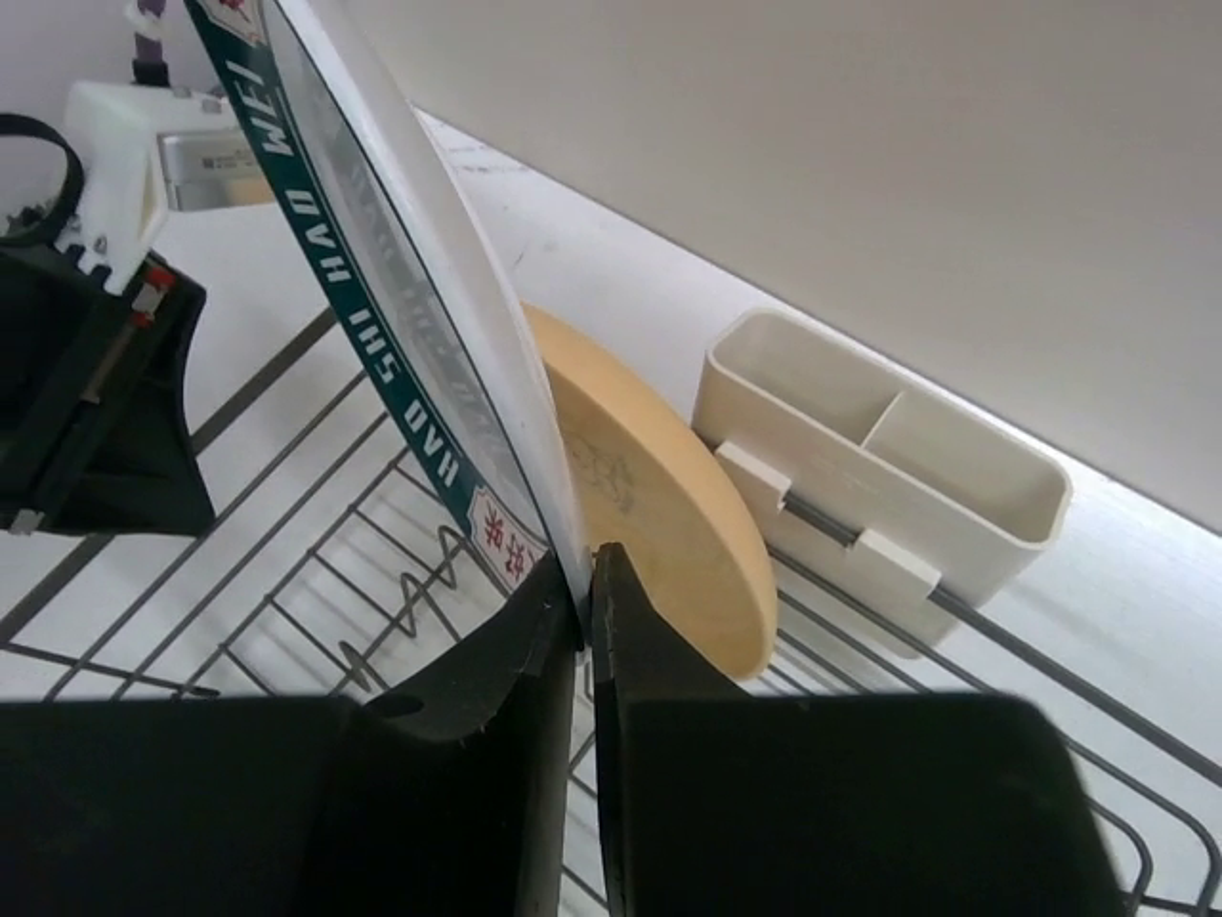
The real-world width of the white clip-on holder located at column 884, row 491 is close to 12.0 centimeters.
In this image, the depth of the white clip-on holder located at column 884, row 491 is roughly 25.2 centimeters.
